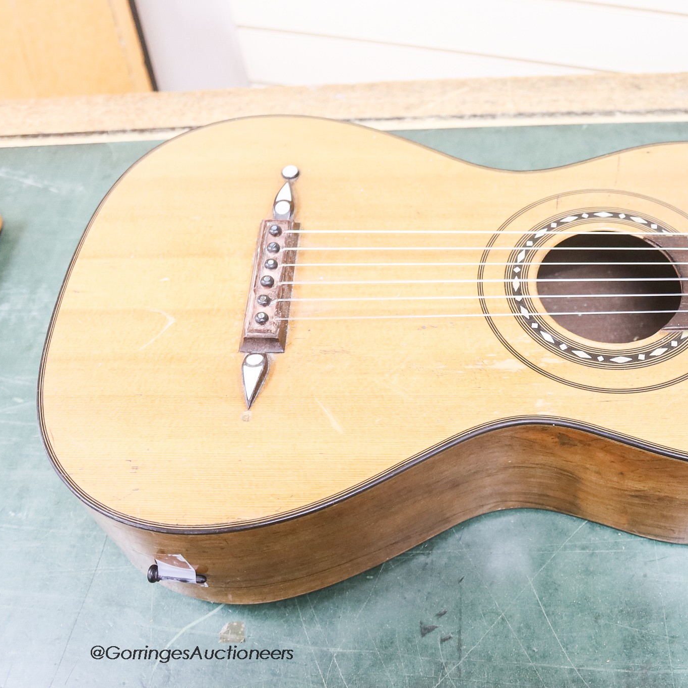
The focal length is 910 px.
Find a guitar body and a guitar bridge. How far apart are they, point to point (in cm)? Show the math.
Guitar body: at (418, 376), depth ≈ 48.6 cm
Guitar bridge: at (269, 289), depth ≈ 50.7 cm
Gap across the image ≈ 9.7 cm
Depth gap = 50.7 - 48.6 = 2.1 cm
Straight-line distance = sqrt(gap across the image^2 + depth gap^2) = sqrt(9.7^2 + 2.1^2) = 9.9 cm
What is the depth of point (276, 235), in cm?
53.1
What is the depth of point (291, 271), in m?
0.523
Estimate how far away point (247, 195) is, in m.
0.555
